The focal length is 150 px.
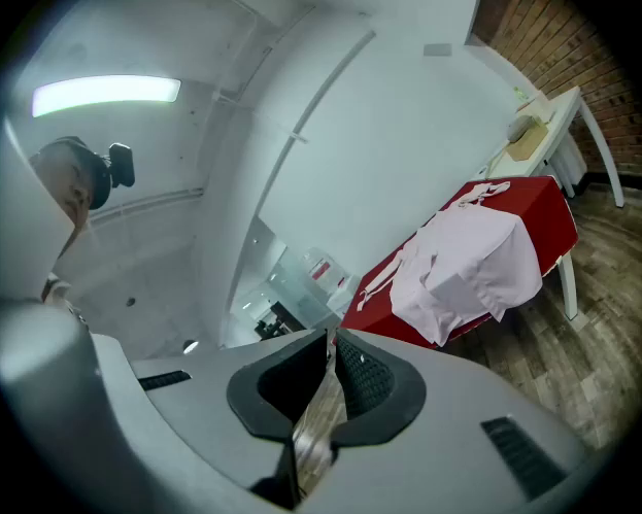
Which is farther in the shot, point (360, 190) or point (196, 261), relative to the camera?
point (196, 261)

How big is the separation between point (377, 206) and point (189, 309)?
18.091ft

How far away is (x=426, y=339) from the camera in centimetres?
51.3

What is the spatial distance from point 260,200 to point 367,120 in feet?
4.339

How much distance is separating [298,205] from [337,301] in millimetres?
983

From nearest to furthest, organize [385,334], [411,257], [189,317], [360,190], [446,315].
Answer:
1. [446,315]
2. [385,334]
3. [411,257]
4. [360,190]
5. [189,317]

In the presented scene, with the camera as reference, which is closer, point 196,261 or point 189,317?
point 196,261

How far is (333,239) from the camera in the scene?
1456mm

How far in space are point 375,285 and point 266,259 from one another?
3701mm

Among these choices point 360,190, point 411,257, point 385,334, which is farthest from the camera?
point 360,190

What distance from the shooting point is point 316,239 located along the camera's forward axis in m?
1.540

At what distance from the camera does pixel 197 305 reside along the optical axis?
4.060 metres

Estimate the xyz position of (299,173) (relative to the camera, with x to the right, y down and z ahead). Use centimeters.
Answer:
(-20.9, -78.6, 135.9)

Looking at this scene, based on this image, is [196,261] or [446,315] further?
[196,261]

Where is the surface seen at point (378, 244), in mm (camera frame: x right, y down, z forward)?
(490, -105, 1273)

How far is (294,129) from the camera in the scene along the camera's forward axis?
1164 millimetres

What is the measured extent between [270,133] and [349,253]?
1441 millimetres

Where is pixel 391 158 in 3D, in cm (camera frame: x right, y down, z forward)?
(51.6, -73.6, 97.7)

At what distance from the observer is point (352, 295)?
1.234 m

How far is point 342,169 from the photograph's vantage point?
117.5 cm

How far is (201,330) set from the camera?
426.7 centimetres

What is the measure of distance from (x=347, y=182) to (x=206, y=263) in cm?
328.5

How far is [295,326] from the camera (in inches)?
93.75
